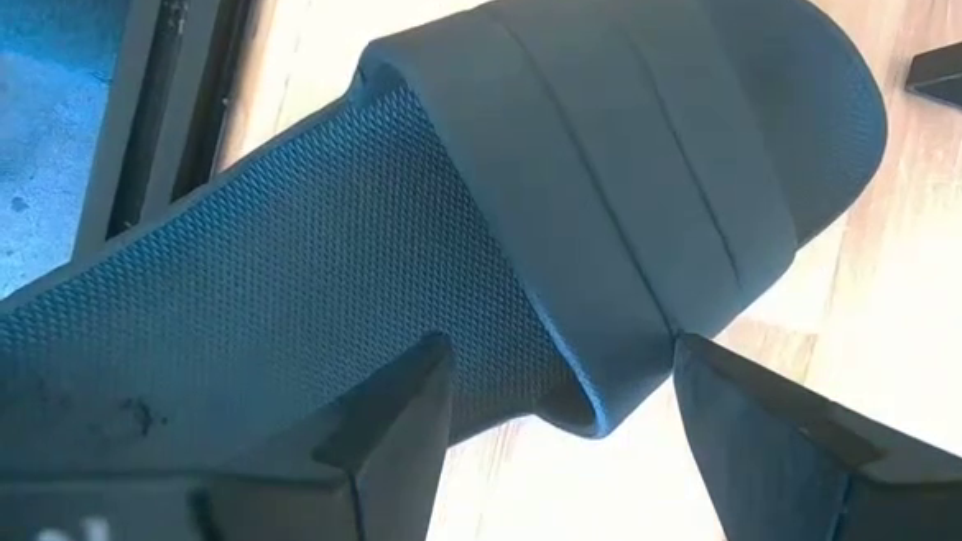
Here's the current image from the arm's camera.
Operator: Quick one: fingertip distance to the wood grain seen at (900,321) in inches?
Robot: around 5.9 inches
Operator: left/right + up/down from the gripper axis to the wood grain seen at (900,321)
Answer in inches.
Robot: 4.9 inches to the right, 1.2 inches down
